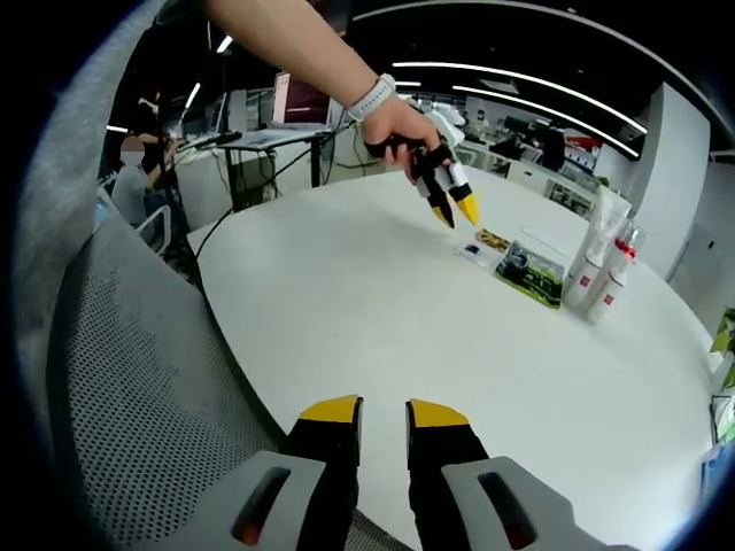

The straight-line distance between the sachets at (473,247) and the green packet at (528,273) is 4.1 inches.
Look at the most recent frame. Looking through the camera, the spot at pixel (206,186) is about 48.3 inches away.
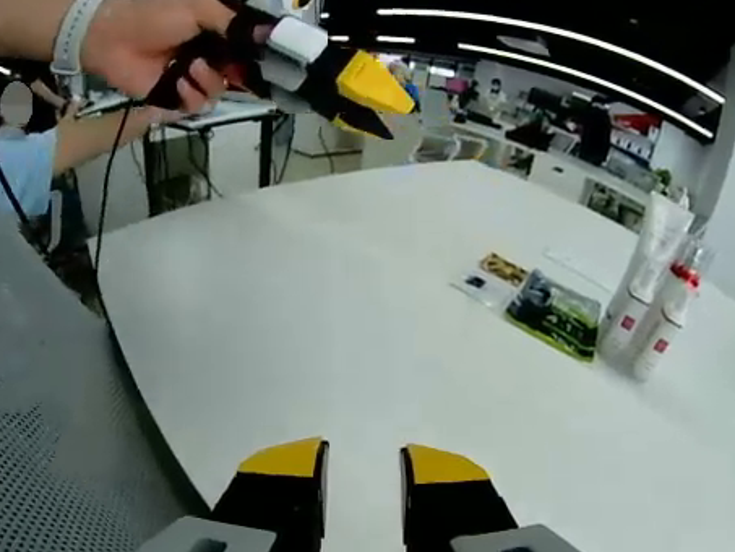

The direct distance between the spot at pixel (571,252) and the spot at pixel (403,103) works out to 20.1 inches.
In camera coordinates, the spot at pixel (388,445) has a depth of 8.1 inches.
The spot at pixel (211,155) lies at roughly 68.0 inches from the camera.
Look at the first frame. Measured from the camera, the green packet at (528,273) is 13.1 inches away.
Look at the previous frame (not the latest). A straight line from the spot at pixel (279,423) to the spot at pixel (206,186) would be 69.0 inches long.
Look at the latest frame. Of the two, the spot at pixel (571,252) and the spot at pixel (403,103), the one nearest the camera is the spot at pixel (403,103).
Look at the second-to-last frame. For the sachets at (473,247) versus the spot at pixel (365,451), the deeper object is the sachets at (473,247).
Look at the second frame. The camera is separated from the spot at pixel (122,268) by 12.8 inches.
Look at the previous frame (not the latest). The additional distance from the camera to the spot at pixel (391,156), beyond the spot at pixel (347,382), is 4.2 inches.
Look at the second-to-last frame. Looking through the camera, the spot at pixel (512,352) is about 8.8 inches away.
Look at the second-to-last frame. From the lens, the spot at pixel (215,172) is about 48.6 inches away.
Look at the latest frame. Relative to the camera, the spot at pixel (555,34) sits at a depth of 138.9 inches.
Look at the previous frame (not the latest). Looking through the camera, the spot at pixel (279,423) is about 6.1 inches away.
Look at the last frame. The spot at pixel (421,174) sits 32.0 inches from the camera.
